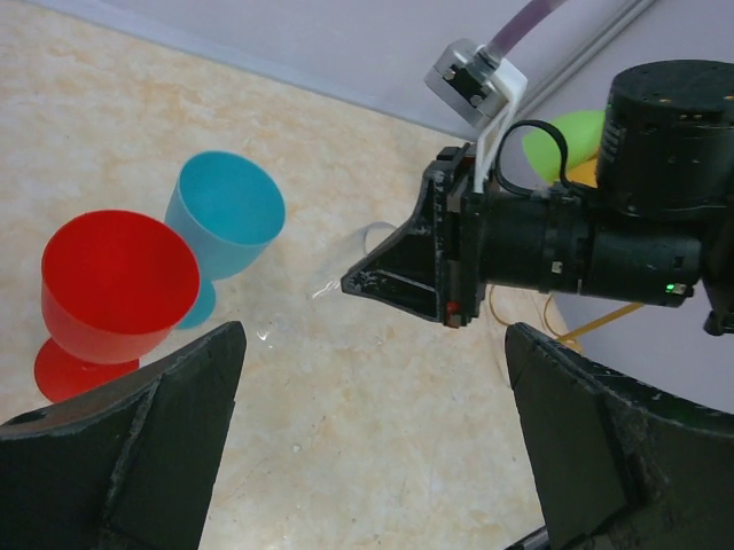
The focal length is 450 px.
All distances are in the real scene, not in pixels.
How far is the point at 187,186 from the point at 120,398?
28.8 cm

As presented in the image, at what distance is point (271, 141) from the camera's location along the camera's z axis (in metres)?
0.62

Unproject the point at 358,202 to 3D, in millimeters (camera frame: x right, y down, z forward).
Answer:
(-21, -109, 666)

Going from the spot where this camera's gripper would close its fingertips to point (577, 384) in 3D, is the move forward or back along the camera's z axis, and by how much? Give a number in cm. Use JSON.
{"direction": "back", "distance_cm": 5.4}

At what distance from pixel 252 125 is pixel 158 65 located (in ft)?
0.44

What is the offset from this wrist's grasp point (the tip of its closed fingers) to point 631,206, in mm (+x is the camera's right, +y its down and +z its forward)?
(118, -51, 55)

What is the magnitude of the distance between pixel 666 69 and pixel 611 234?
0.252 ft

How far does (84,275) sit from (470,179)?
0.812ft

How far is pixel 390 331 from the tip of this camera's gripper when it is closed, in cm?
43.3

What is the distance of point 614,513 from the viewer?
8.1cm

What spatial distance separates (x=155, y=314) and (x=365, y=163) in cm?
48.5

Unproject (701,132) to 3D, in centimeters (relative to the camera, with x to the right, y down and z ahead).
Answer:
(12.8, -5.6, 17.2)

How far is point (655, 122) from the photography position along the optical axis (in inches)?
6.96

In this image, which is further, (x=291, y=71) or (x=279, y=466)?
(x=291, y=71)

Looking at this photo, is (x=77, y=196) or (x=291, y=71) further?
(x=291, y=71)

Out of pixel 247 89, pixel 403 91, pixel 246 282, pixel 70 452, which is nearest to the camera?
pixel 70 452

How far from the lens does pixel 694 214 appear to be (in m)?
0.20

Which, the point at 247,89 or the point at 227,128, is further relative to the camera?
the point at 247,89

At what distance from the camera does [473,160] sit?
10.10 inches

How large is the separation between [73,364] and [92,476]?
13.76 inches

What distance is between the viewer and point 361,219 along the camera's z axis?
25.61 inches

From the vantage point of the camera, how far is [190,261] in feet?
0.94

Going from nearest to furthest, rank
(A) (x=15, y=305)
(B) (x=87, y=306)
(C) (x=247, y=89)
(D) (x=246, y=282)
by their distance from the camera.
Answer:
(B) (x=87, y=306) → (A) (x=15, y=305) → (D) (x=246, y=282) → (C) (x=247, y=89)

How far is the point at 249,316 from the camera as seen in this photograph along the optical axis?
0.47m

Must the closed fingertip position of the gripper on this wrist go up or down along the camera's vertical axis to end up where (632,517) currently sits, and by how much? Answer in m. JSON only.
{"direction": "down", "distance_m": 0.022}

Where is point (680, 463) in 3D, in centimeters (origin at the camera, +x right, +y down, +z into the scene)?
(4.4, 2.7, 6.3)

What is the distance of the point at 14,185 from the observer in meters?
0.40
